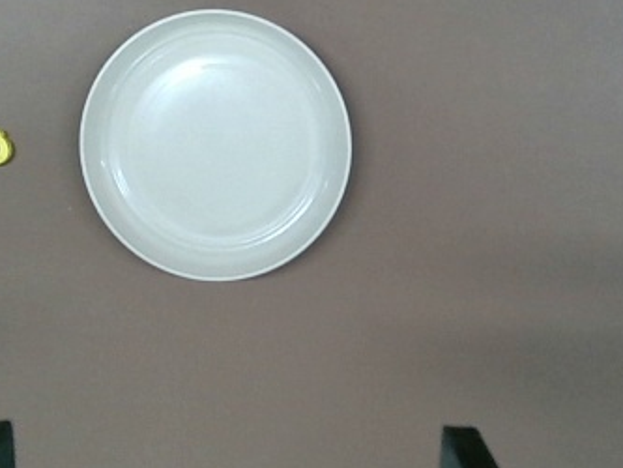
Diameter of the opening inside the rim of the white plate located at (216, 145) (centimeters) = 18.6
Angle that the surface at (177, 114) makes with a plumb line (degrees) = 88
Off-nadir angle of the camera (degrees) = 12
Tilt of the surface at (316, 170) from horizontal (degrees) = 26
